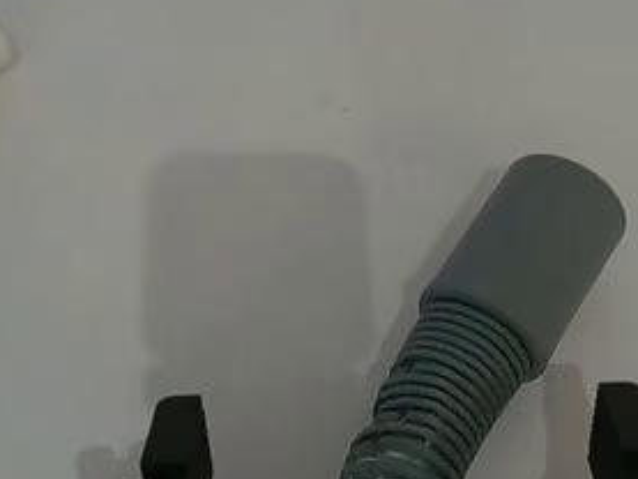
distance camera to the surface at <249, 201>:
8.1 in.
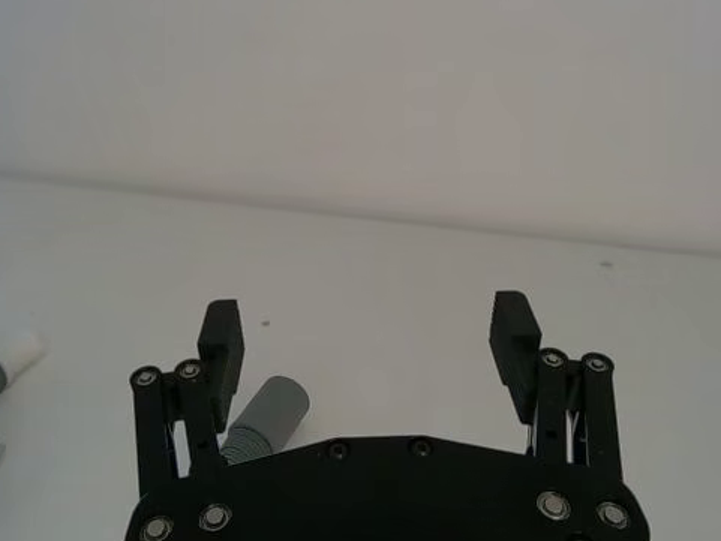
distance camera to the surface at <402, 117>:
18.7 in.
